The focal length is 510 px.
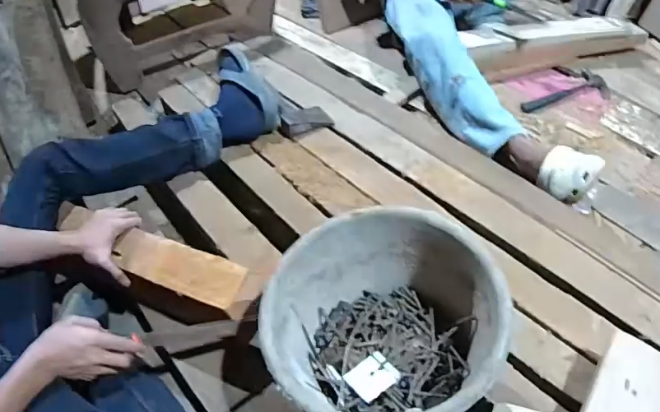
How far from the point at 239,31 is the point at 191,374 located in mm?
976

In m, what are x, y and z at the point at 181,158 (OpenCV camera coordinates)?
(-0.305, -0.096, 0.998)

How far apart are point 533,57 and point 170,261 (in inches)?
43.10

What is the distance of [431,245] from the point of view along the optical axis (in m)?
0.635

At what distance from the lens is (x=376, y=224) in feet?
2.118

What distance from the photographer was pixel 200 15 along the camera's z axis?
1.687 metres

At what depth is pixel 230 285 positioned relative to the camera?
2.404 ft

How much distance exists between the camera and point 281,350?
1.835ft

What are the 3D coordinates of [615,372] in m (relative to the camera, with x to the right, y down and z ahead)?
(0.366, 0.222, 0.561)

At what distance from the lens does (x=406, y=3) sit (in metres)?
1.212

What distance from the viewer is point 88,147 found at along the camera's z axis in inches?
35.26

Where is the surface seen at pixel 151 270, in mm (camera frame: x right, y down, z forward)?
(-288, 97, 768)

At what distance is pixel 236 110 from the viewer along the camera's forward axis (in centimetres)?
103.1

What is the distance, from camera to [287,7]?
5.342 feet
